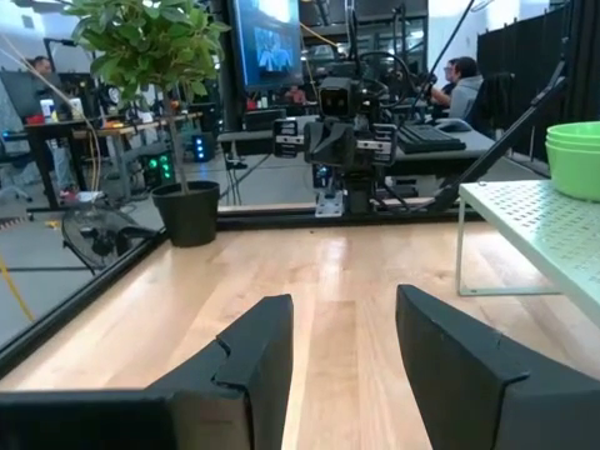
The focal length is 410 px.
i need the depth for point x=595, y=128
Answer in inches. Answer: Depth: 16.1 in.
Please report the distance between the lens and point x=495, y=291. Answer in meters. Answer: I'd say 0.489 m.
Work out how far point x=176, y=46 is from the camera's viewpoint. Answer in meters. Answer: Its depth is about 0.623 m.
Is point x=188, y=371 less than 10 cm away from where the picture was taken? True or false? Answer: true
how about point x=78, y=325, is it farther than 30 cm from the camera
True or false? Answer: true
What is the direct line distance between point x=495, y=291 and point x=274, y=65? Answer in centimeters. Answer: I'd say 102.3 cm.
